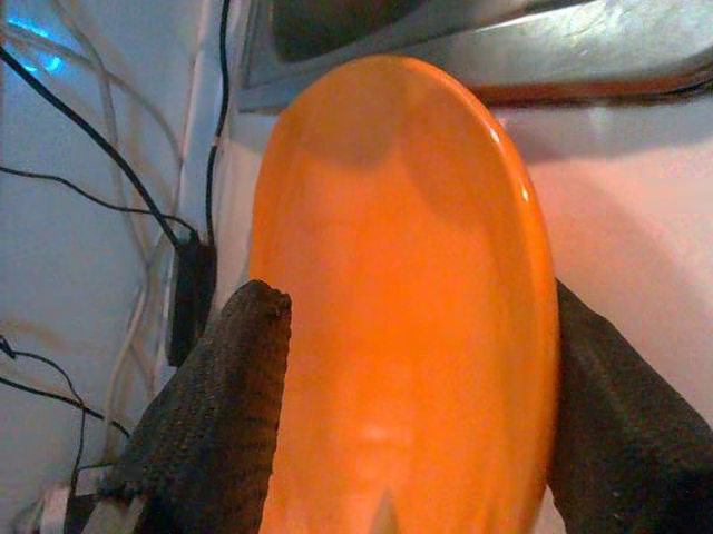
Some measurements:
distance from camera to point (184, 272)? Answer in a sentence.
Point (184, 272) sits 18.3 inches from the camera.
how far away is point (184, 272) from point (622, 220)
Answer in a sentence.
Between point (622, 220) and point (184, 272), the distance is 17.3 inches.
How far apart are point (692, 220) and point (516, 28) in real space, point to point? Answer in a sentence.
Measured point to point, point (692, 220) and point (516, 28) are 2.6 inches apart.
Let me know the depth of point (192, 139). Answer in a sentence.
Point (192, 139) sits 18.4 inches from the camera.
